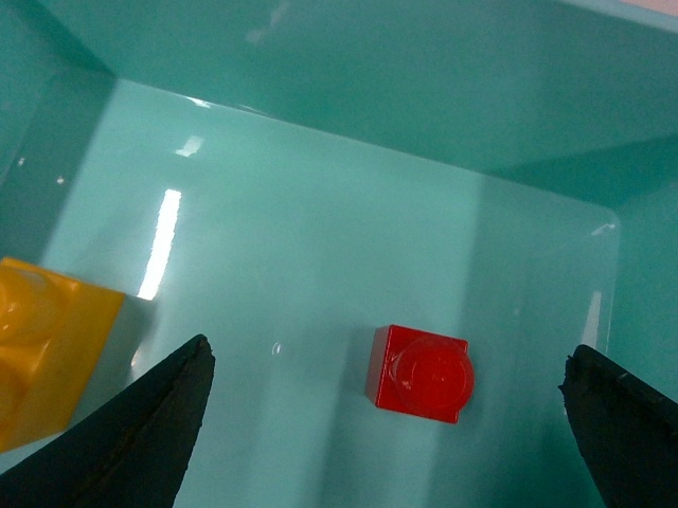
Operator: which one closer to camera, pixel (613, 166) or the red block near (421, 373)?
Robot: The closer one is the red block near (421, 373).
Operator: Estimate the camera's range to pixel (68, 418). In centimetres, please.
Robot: Roughly 17 cm from the viewpoint.
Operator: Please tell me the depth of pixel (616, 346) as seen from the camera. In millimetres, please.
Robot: 195 mm or so.
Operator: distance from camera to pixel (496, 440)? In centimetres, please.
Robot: 19 cm or so.
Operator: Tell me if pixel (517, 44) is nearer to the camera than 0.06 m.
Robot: No
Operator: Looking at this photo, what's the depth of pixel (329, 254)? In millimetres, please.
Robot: 200 mm, roughly.
